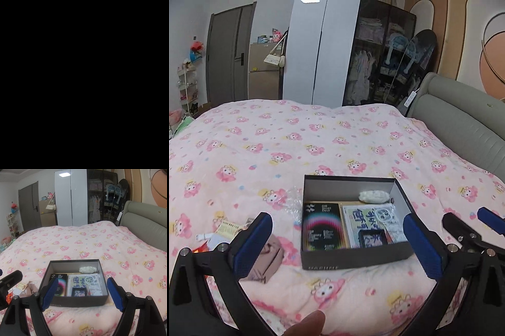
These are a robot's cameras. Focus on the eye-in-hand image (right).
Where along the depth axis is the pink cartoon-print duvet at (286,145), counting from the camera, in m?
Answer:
0.710 m
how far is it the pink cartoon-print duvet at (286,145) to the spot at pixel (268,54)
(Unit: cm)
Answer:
158.1 cm
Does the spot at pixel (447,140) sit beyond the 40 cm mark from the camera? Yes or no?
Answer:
yes
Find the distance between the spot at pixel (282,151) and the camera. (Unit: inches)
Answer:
26.2 in
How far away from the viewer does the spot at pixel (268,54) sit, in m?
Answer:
1.428 m
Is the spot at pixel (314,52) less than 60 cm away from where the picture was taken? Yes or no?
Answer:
no
